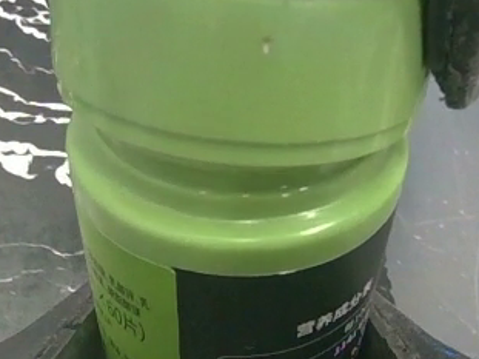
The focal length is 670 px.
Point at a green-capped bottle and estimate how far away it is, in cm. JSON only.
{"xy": [239, 17], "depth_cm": 6.6}
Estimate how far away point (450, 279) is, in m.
0.454
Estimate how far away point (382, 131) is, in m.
0.080
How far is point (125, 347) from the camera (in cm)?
10.8
